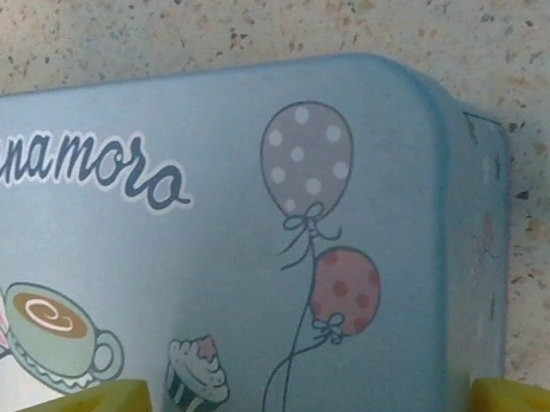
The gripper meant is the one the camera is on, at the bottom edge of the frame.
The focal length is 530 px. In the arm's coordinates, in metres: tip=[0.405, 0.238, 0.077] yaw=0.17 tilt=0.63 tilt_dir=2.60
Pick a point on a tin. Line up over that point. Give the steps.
Tin: pixel (205, 286)
Where the gripper would land: (307, 404)
Error right in the image ≈ -0.012 m
Error up in the image ≈ 0.022 m
Image right, in the arm's axes = (cos(yaw), sin(yaw)) = (cos(0.17), sin(0.17)) = (0.986, 0.169)
Image up, in the arm's axes = (-sin(yaw), cos(yaw)) = (-0.169, 0.986)
Move = error right × image right + error up × image up = -0.012 × (0.986, 0.169) + 0.022 × (-0.169, 0.986) = (-0.016, 0.020) m
New position = tip + move = (0.405, 0.238) + (-0.016, 0.020) = (0.389, 0.258) m
Length of the move = √((-0.016)² + 0.020²) = 0.026 m
Lined up before moving (within 0.02 m)? 0.026 ≥ 0.02, so no
